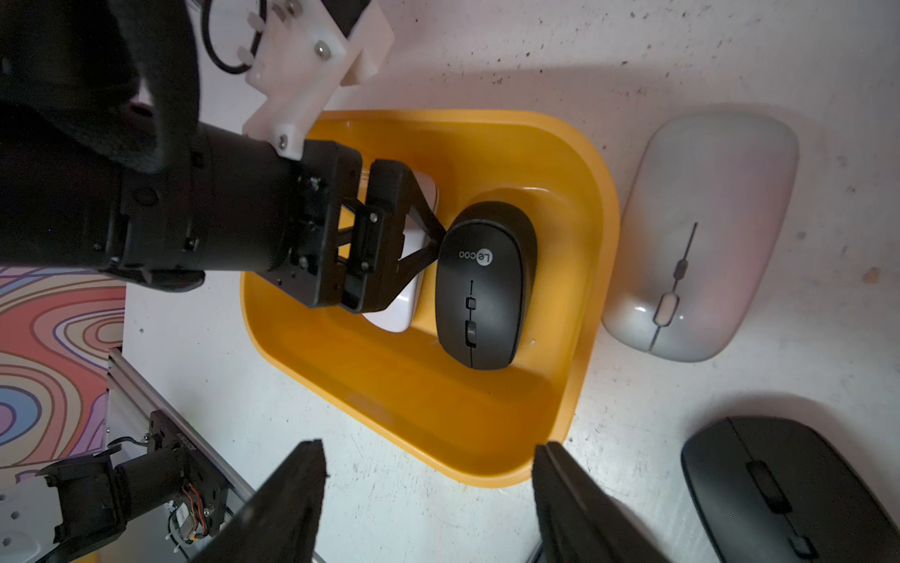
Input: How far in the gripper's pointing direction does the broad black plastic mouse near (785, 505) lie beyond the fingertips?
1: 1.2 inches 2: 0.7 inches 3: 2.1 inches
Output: 2
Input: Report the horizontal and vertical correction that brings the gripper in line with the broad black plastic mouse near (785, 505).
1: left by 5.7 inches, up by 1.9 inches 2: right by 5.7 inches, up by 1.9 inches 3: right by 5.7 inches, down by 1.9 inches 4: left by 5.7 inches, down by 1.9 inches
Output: 3
